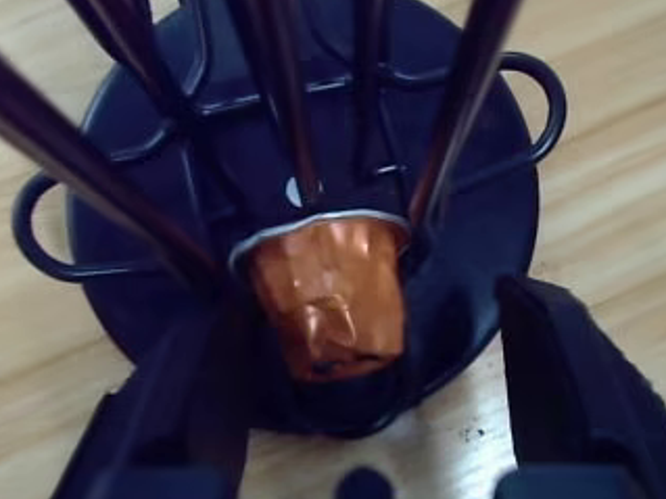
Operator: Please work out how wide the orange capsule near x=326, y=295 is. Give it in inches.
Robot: around 1.0 in
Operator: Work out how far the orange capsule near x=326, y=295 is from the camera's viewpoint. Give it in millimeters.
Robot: around 111 mm
